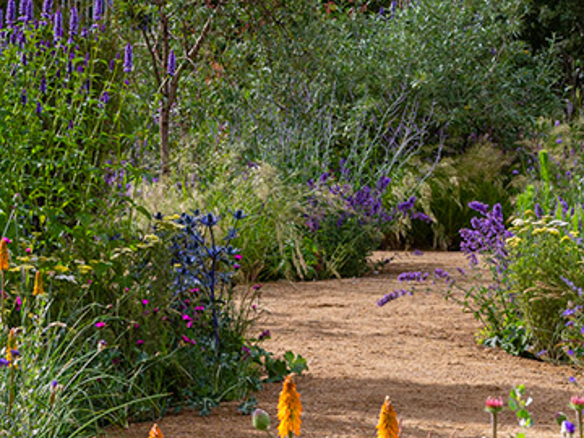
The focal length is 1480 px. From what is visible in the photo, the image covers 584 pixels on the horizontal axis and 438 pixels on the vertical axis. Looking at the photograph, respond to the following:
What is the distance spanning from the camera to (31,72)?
21.4 feet

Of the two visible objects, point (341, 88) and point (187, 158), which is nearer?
point (187, 158)

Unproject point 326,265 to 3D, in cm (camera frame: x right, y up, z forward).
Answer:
(25, -34, 1074)

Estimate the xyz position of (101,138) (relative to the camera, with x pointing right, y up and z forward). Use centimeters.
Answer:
(-85, 36, 662)

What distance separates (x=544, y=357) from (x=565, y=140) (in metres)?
4.19

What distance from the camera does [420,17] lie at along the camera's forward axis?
569 inches

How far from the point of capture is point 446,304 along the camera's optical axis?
9.31 m

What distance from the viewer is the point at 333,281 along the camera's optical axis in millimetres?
10493

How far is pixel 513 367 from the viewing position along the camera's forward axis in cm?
733

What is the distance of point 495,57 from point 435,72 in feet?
2.18

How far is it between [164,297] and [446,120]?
7.50 metres

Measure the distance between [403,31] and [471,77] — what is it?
78 centimetres

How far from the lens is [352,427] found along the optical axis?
5.86 metres

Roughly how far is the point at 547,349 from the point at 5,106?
2.98 m

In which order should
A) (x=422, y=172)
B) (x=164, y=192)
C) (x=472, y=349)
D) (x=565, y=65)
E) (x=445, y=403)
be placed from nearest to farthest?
(x=445, y=403) → (x=472, y=349) → (x=164, y=192) → (x=422, y=172) → (x=565, y=65)

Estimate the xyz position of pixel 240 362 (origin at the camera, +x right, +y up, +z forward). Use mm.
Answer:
(-233, -653, 6707)

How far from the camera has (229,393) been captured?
21.2 ft

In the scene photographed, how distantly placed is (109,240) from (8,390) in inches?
77.3

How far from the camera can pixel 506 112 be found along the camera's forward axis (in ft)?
45.9

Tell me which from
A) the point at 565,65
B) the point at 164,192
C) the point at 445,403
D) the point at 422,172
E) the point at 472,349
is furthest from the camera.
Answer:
the point at 565,65

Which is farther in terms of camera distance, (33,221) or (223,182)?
(223,182)

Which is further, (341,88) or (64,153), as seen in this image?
(341,88)

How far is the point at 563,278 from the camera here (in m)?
7.25
